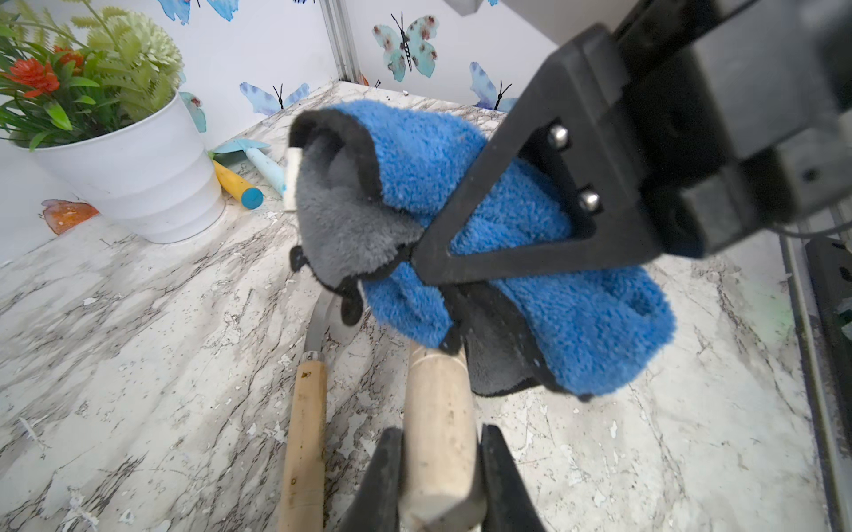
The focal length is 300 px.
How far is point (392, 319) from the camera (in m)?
0.110
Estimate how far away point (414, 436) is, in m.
0.077
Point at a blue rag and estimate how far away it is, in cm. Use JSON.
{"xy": [599, 316], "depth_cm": 9.5}
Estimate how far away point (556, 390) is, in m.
0.109
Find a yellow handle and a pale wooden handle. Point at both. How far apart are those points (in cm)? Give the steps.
Yellow handle: pixel (250, 196), depth ~ 34.9 cm
Pale wooden handle: pixel (303, 490), depth ~ 16.7 cm
Gap in the image plane ~ 24.1 cm
Depth gap = 34.9 - 16.7 = 18.2 cm
Distance = sqrt(gap in the image plane**2 + depth gap**2) = sqrt(24.1**2 + 18.2**2) = 30.2 cm
